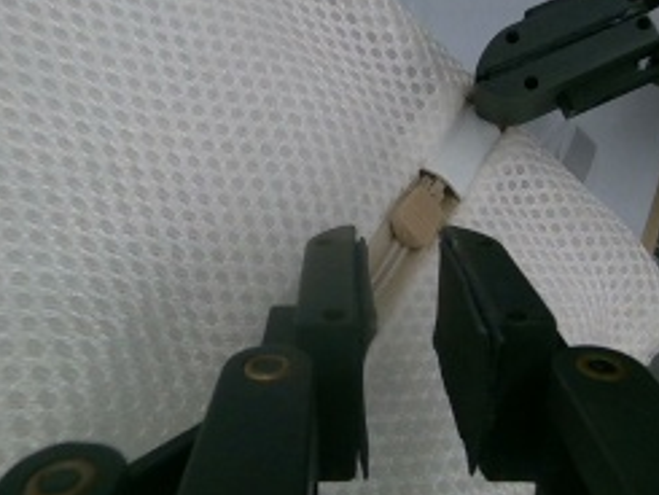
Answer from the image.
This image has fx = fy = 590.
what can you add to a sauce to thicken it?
a cornstarch slurry
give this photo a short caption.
a robot gripper closes in on a slider on white mesh.
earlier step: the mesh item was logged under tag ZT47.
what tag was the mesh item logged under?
tag ZT47
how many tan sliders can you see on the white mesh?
there's one tan slider.
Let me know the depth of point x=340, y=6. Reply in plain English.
It's about 13.5 centimetres away.
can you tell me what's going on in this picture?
dark gripper jaws are reaching towards a tan slider on some white mesh fabric, with another dark gripper-like part at the upper right.
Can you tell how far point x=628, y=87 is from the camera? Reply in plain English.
Around 13.7 centimetres.
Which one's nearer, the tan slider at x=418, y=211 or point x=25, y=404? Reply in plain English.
Point x=25, y=404 is nearer.
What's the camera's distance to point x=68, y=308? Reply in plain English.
About 9.9 centimetres from the camera.
